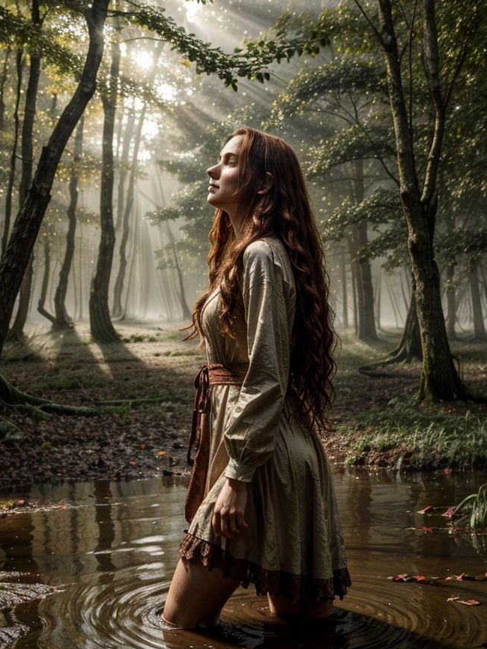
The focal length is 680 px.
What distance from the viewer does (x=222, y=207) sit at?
126 inches

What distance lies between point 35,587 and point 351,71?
1498 centimetres

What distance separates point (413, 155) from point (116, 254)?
61114 millimetres

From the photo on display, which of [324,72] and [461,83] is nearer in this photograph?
[461,83]

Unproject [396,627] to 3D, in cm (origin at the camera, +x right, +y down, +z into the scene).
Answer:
(72, 142, 321)

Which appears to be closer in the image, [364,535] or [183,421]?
[364,535]

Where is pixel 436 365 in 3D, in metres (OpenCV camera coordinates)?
(2.98, 0.64, 10.58)

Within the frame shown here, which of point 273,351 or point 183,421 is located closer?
point 273,351

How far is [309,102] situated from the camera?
59.6ft

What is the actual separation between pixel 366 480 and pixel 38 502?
3517mm

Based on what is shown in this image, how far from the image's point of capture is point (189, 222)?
38.1 m

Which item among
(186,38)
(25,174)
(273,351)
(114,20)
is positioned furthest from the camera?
(114,20)

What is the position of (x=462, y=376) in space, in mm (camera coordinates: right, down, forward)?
(4594, 1100, 14373)

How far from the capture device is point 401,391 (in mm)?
13772

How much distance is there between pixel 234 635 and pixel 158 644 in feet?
1.12

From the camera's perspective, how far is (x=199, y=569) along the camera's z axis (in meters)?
2.87

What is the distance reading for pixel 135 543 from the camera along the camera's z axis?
5035 millimetres

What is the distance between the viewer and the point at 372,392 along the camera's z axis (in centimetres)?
1378

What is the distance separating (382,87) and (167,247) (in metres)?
25.1

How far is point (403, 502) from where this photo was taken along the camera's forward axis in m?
6.33

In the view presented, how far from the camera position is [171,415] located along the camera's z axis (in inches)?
461

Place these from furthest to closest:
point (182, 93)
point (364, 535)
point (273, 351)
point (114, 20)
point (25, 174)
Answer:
point (182, 93)
point (114, 20)
point (25, 174)
point (364, 535)
point (273, 351)

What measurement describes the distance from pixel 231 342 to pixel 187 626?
50.2 inches
